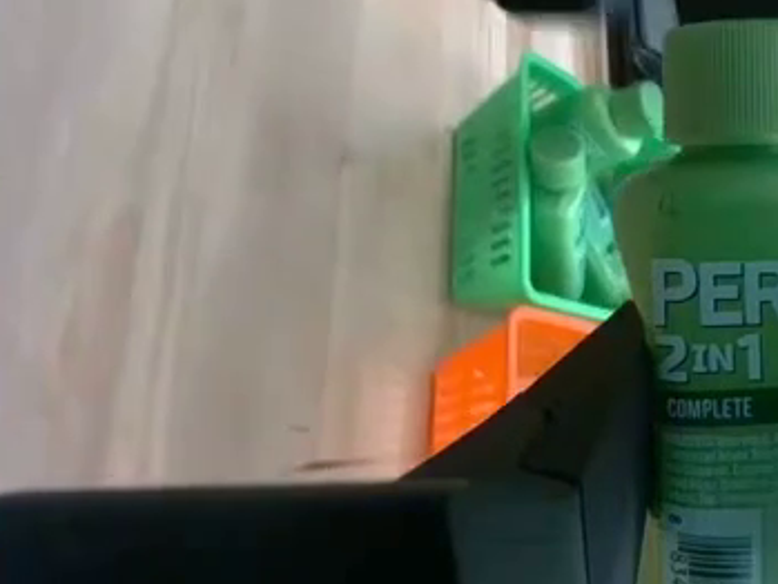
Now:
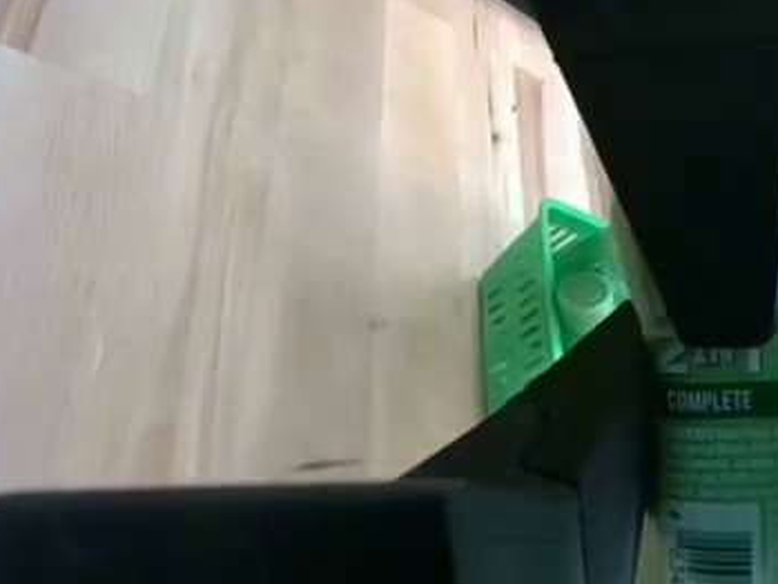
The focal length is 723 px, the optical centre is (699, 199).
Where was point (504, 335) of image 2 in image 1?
[476, 184]
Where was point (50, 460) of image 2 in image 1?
[16, 231]
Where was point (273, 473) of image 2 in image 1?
[237, 279]
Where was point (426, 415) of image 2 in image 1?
[392, 250]
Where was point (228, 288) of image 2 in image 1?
[199, 97]
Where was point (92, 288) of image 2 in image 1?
[59, 74]
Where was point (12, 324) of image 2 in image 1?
out of view
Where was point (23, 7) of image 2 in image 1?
out of view
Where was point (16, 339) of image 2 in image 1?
out of view
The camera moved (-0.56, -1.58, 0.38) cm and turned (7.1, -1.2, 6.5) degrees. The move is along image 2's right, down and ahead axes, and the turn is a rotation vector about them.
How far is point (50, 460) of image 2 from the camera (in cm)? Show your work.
Match in image 1: (16, 231)
Lens distortion: too large to triangulate
Estimated depth: about 18.8 cm
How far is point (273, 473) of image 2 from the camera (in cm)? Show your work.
Match in image 1: (237, 279)
Lens distortion: small
Without the rotation = (237, 279) rotated by (-7.1, 1.2, -6.5) degrees = (264, 422)
Parallax in y = 422 - 473 = -51 px
Pixels from centre = 422 - 199 = 223 px
Depth = (focal length * move down - pixels from centre * move ahead) / parallax = (723 * (-1.58) - 223 * 0.38) / (-51) = (-1142.34 - 84.74) / (-51) = -1227.08 / (-51) = 24.1 cm
